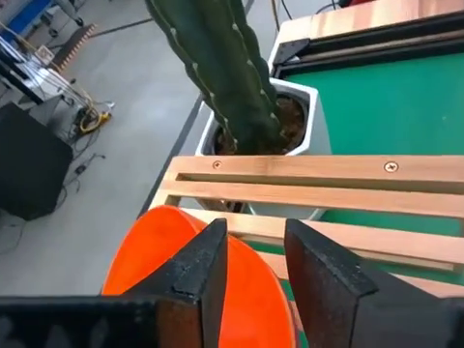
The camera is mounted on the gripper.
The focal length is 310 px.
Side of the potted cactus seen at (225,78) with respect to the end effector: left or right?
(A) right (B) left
(B) left
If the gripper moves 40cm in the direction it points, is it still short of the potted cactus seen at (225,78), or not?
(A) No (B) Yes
(A) No
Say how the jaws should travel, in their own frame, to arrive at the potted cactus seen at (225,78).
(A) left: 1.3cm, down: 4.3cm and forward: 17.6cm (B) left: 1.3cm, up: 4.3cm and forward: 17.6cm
(B) left: 1.3cm, up: 4.3cm and forward: 17.6cm
